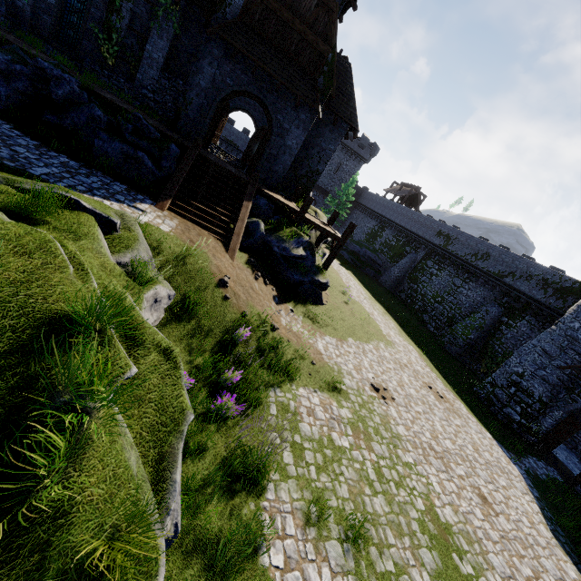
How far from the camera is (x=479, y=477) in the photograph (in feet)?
36.1

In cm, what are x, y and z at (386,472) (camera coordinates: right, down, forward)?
(280, 532, 849)

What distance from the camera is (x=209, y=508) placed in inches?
206

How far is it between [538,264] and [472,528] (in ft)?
77.6

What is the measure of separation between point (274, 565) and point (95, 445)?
154 inches

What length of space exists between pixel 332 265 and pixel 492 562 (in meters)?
24.4

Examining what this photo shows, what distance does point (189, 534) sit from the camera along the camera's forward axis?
4.75m

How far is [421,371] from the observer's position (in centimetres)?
1745

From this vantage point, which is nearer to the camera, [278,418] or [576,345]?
[278,418]

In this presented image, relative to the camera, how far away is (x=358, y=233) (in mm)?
52469

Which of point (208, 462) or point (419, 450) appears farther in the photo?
point (419, 450)

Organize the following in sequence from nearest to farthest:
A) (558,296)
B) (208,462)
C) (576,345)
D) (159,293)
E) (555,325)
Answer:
(208,462) < (159,293) < (576,345) < (555,325) < (558,296)

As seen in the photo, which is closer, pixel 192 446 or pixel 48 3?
pixel 192 446

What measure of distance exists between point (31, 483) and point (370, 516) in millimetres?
7043

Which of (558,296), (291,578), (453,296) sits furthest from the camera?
(453,296)

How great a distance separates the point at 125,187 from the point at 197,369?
7457 millimetres

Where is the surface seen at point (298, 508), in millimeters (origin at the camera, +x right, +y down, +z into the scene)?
(162, 4592, 6109)

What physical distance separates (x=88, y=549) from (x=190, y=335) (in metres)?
5.50

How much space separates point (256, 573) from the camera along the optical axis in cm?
464

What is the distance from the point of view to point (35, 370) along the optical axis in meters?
3.36

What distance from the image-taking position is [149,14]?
15125 millimetres

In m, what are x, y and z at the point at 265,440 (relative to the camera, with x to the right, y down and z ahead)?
(-0.62, 3.73, 7.21)

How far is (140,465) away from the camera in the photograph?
3.75m
